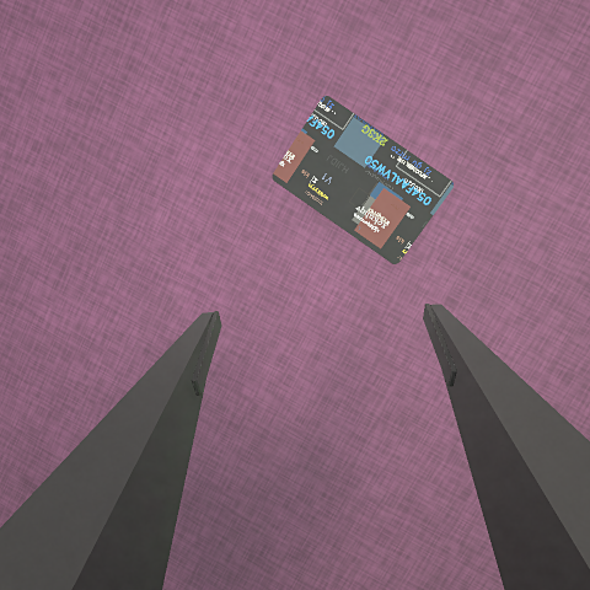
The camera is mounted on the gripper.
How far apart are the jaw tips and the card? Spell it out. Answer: Eleven centimetres.
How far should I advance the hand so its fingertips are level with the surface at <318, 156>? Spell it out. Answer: Twelve centimetres.
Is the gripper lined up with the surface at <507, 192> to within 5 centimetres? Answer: No.
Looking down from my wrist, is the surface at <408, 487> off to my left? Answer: No.
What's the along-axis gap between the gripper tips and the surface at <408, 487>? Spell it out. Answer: Two centimetres.
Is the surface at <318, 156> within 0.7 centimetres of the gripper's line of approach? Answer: No.
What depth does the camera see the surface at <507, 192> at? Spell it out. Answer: Twenty-one centimetres.
